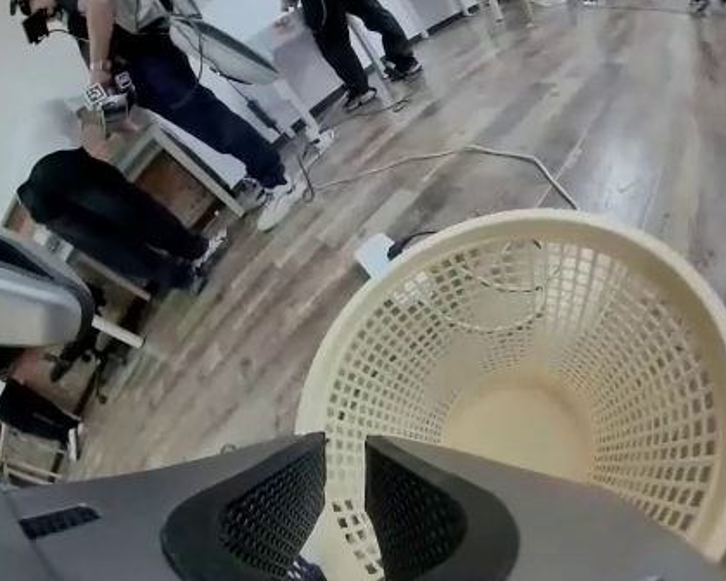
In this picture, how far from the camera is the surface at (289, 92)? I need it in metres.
1.44 m.

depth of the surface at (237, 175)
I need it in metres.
1.77 m.

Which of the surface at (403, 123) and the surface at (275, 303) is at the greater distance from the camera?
The surface at (403, 123).

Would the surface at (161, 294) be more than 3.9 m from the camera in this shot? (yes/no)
No.

